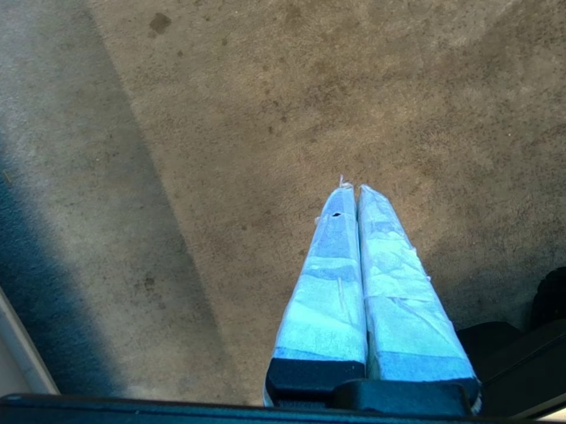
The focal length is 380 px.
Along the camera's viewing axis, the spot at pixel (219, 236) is 511 mm out.
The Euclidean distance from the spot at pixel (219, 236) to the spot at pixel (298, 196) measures 117 mm.
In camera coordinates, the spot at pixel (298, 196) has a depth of 486 mm.
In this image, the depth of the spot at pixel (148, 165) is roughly 495 mm.
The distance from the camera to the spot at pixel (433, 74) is 429 mm.
